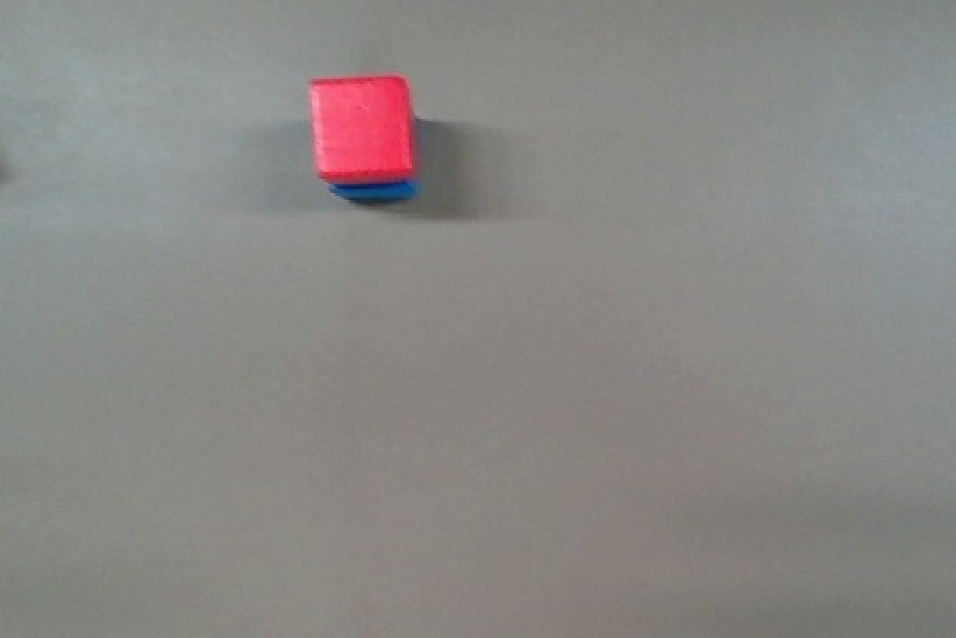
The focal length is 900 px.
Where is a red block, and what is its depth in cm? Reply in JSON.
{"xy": [359, 115], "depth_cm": 46.6}
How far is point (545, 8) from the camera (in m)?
0.546
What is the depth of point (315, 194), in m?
0.568
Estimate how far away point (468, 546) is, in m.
0.612
